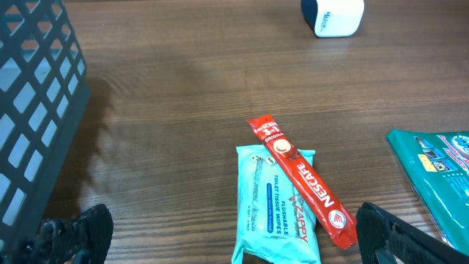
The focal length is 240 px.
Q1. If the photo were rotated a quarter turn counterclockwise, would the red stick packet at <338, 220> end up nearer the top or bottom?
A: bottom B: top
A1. B

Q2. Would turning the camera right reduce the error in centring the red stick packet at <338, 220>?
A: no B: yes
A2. B

